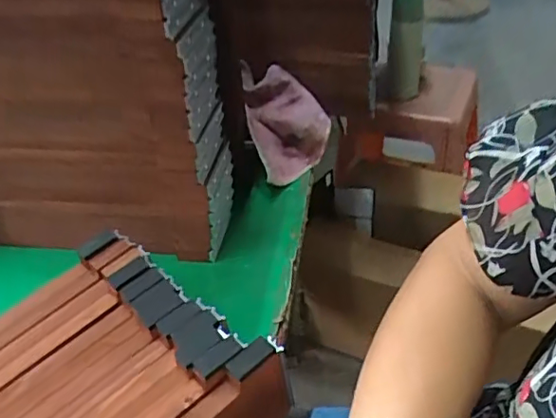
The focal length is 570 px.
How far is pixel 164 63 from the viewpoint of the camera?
0.419 m

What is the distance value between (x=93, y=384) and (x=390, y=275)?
2.328ft

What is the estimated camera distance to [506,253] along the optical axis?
0.342m

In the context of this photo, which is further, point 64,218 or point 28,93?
point 64,218

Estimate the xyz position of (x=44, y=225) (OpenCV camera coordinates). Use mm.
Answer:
(-234, 17, 565)

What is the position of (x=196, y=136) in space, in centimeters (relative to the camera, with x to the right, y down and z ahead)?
(-6.9, -6.1, 47.9)

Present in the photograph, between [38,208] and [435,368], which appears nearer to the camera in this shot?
[435,368]

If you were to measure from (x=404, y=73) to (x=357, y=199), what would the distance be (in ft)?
1.000

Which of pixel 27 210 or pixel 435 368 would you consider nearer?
pixel 435 368

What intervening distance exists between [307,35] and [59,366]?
428 mm

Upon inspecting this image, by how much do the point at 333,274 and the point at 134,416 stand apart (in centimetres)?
83.0

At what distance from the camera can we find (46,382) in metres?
0.384

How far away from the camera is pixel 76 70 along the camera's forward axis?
434 millimetres

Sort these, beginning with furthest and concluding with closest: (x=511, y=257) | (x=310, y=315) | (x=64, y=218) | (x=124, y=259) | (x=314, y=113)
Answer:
1. (x=310, y=315)
2. (x=314, y=113)
3. (x=64, y=218)
4. (x=124, y=259)
5. (x=511, y=257)

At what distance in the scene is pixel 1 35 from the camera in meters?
0.421

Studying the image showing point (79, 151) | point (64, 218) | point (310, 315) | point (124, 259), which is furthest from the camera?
point (310, 315)

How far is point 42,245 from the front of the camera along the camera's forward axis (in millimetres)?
586

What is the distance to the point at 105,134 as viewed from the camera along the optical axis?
0.490m

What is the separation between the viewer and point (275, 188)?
626 millimetres

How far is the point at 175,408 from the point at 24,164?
11.27 inches

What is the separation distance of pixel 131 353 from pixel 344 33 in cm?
39.1

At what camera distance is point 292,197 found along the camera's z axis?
61.8 cm

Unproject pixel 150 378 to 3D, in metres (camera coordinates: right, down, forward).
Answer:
(-0.085, 0.112, 0.375)
